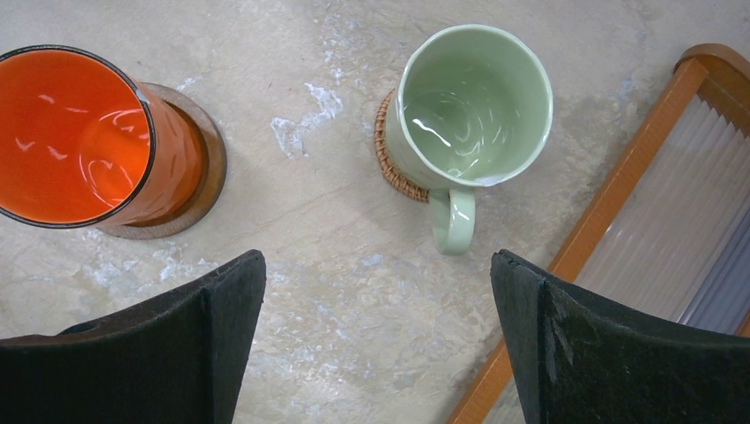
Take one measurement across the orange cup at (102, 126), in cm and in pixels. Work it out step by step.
Physical size ≈ 8.1 cm
Edge pixels: (102, 58), (102, 225)
Size in pixels = 225 - 58 = 167 px
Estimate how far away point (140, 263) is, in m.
0.273
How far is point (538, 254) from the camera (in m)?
0.311
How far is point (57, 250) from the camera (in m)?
0.267
